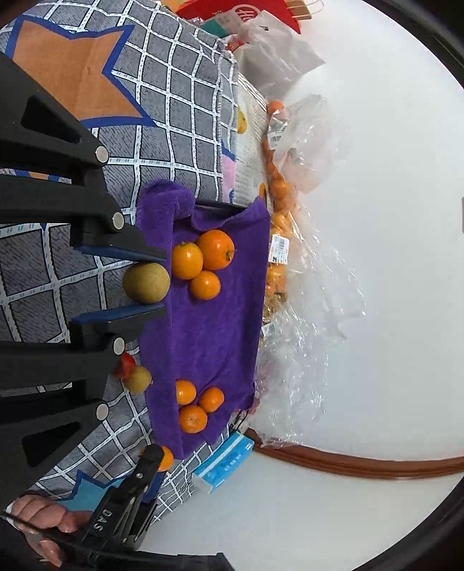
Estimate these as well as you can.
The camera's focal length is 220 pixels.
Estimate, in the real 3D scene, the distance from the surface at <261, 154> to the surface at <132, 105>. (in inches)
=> Just about 10.5 inches.
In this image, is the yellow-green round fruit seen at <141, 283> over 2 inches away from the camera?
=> yes
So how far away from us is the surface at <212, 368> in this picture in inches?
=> I'd estimate 12.5 inches.
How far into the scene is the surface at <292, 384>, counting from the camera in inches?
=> Estimated at 15.4 inches.
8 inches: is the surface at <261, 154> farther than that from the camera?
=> yes
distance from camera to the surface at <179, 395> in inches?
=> About 8.7 inches.
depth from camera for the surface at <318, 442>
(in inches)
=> Close to 20.8 inches.
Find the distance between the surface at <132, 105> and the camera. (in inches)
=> The surface at <132, 105> sits about 5.1 inches away.
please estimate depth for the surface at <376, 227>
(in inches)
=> 14.7 inches, roughly.
